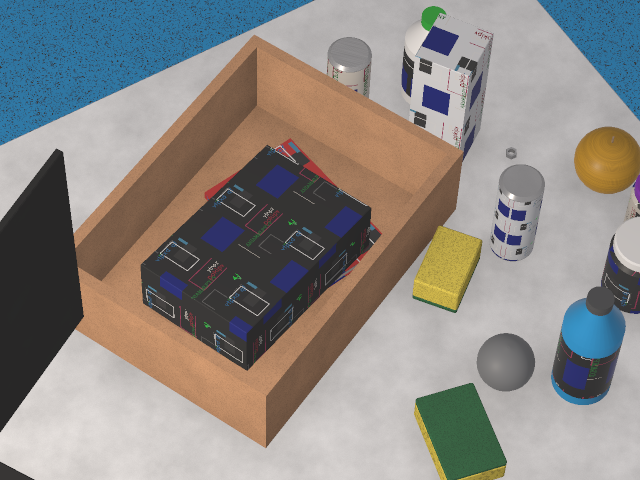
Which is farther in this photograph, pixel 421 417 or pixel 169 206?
pixel 169 206

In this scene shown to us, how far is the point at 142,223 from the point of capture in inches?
103.66

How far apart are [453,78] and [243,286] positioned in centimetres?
35.0

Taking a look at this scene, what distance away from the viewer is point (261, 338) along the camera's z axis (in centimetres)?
248.7

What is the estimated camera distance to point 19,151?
8.915 ft

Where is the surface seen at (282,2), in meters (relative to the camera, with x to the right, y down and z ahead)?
(-0.068, -0.431, 4.020)

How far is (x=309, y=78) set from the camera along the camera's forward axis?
264.3cm

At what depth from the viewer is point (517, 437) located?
2.52 meters

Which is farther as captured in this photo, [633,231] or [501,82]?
[501,82]

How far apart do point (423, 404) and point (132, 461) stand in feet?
1.09

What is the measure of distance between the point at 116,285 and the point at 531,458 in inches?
20.79

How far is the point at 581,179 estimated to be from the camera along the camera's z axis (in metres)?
2.68

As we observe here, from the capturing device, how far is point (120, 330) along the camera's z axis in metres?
2.50

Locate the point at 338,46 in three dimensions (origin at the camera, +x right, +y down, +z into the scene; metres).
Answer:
(0.022, -0.232, 2.648)

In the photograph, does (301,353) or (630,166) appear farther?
(630,166)

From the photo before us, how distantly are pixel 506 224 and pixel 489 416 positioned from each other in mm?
227

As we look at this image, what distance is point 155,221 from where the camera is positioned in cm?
266.2
